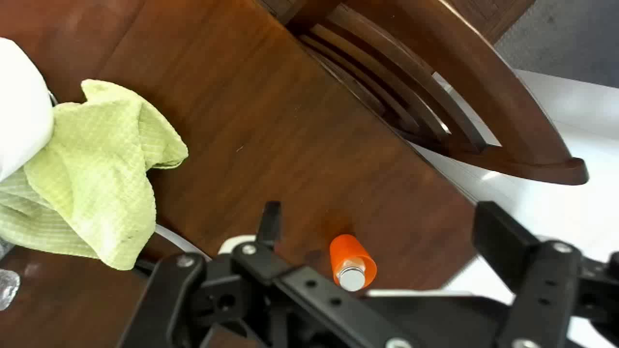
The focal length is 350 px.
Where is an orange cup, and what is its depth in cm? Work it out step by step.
Location: (353, 265)
Edge pixels: (333, 275), (365, 250)
Size in pixels = sqrt((365 - 333)^2 + (275 - 250)^2) = 41 px
Real size ≈ 7.2 cm
Depth = focal length * real size / size in pixels = 350 * 7.2 / 41 = 61.5 cm
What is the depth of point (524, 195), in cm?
76.9
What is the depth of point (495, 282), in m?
0.782
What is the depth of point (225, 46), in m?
0.511
